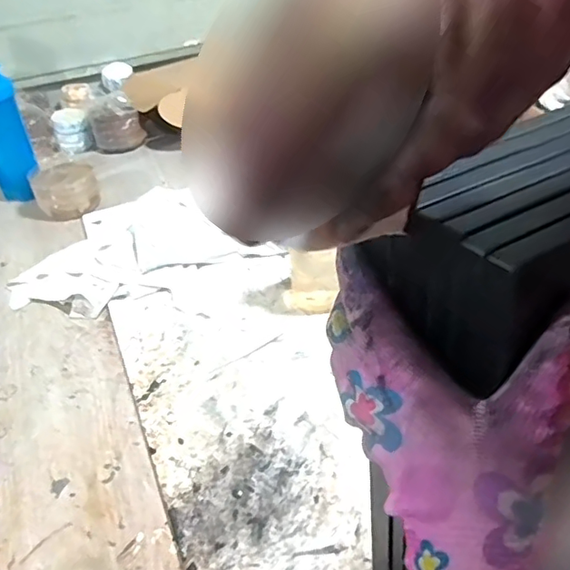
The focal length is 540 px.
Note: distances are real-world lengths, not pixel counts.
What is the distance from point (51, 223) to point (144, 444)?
0.519 metres

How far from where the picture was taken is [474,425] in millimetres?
206

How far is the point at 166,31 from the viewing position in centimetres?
134.5

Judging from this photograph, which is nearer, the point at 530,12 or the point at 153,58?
the point at 530,12

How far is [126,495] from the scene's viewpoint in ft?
1.673

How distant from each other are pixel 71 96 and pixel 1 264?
0.568 m

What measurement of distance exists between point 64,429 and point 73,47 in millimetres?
1031

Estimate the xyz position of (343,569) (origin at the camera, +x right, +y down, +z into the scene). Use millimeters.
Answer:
(48, 234, 440)

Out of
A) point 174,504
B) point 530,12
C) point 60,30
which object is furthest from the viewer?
point 60,30

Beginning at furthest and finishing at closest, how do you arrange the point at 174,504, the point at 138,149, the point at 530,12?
the point at 138,149 → the point at 174,504 → the point at 530,12

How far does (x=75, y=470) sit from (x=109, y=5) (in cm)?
113.6

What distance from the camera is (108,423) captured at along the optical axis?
577mm

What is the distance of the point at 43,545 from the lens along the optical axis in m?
0.476

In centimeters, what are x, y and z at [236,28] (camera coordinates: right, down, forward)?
(-12.5, -66.2, 138.4)

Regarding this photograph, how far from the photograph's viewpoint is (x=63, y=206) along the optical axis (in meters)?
0.905

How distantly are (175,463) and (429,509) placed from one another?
1.216 feet

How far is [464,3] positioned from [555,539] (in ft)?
1.592

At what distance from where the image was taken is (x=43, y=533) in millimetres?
485

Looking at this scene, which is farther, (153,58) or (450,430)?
(153,58)

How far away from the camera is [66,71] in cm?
127.1

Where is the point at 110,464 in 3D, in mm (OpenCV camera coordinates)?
(-176, 180, 539)

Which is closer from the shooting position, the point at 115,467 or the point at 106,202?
the point at 115,467

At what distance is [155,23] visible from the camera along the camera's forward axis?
1326 mm
